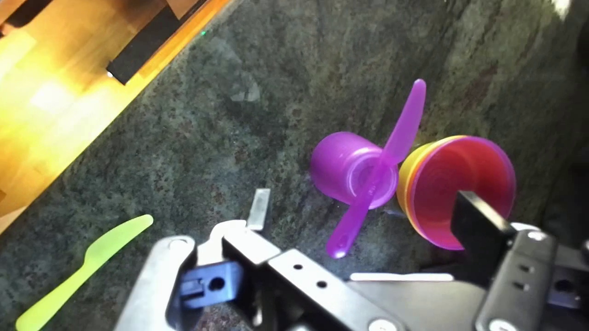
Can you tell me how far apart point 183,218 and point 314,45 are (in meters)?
0.230

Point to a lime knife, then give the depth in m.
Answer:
(88, 266), 0.348 m

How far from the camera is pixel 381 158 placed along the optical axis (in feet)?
0.969

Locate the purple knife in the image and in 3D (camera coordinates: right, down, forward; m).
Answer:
[377,174], at (0.070, 0.007, 0.295)

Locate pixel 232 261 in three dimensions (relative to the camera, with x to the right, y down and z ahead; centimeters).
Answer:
(-2.1, 3.1, 11.2)

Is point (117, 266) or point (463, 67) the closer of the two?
point (117, 266)

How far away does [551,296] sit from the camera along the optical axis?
11.2 cm

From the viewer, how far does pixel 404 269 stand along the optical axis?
1.380 ft

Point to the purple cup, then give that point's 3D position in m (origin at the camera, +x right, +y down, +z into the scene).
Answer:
(336, 162), at (0.036, -0.004, 0.316)

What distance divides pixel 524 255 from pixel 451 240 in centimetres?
29.4

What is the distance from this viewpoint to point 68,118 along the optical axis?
3.848 feet

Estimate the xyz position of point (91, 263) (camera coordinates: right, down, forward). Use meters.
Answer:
(-0.211, 0.100, 0.348)

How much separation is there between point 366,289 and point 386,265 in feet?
1.137

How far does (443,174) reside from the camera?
392 mm

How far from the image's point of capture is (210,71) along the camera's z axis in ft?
1.121

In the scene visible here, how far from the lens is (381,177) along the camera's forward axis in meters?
0.300

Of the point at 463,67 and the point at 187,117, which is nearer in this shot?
the point at 187,117

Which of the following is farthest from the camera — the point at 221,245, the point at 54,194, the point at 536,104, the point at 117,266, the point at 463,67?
the point at 536,104

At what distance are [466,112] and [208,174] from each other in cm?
30.7

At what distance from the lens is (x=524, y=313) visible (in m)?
0.073
